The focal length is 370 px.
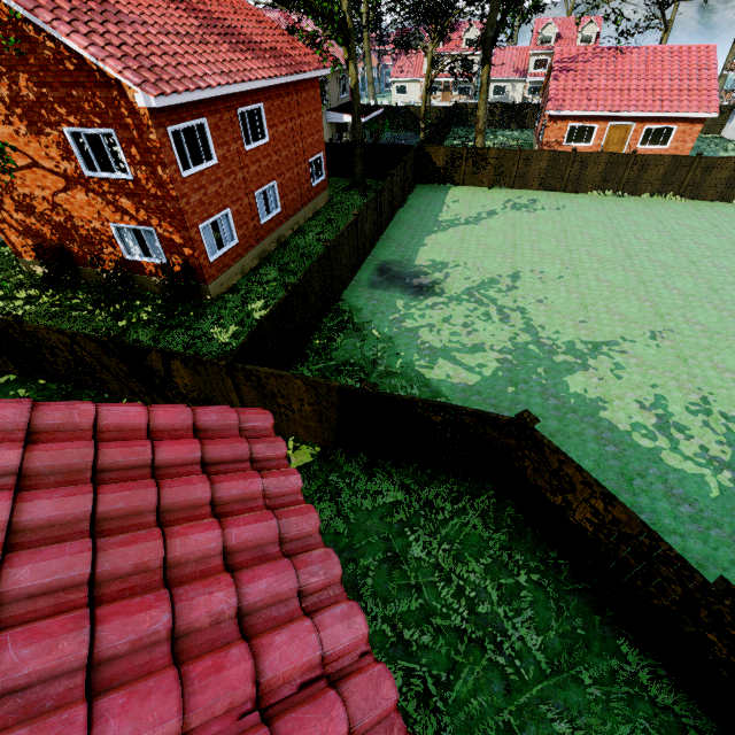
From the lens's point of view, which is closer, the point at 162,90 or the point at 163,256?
the point at 162,90

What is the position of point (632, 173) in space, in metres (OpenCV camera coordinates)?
(16.33, -11.94, 22.67)

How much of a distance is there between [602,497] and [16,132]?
767 inches

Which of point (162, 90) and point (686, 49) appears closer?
point (162, 90)

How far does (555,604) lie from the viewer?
6.61 m

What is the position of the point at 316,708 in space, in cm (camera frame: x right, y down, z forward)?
(-37, 245, 265)

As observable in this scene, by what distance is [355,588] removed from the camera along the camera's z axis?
273 inches

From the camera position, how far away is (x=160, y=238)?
13461 mm

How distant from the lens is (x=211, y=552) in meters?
3.29

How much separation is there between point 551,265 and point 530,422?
495 inches

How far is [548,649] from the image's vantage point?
618 centimetres

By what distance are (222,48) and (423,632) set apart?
19380mm

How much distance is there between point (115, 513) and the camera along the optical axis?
321cm

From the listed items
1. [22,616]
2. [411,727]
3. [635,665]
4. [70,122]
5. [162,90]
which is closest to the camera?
[22,616]

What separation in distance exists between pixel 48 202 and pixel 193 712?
18.0 metres

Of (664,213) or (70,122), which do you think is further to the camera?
(664,213)

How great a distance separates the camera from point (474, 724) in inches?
217

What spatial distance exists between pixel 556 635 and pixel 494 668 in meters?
1.26

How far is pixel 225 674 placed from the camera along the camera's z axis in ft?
8.41

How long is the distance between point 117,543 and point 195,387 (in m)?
6.78

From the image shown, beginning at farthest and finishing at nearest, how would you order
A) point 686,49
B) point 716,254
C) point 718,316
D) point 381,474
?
point 686,49, point 716,254, point 718,316, point 381,474

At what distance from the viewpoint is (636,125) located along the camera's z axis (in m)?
26.2

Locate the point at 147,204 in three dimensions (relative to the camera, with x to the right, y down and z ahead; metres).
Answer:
(-7.58, -5.60, 12.67)
